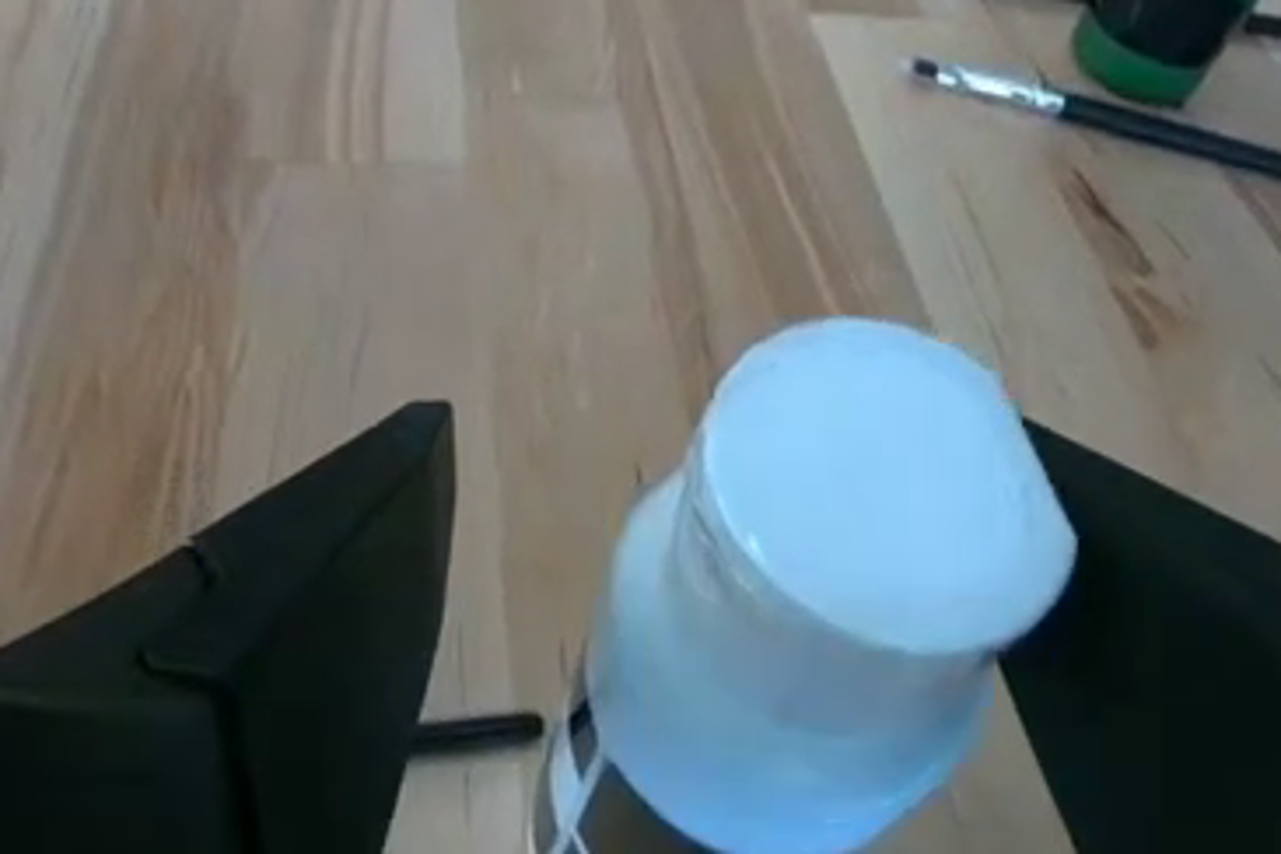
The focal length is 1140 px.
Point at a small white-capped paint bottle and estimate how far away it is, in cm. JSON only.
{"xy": [848, 551], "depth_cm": 7.5}
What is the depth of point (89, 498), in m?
0.173
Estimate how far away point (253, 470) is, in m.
0.181
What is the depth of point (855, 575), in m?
0.074
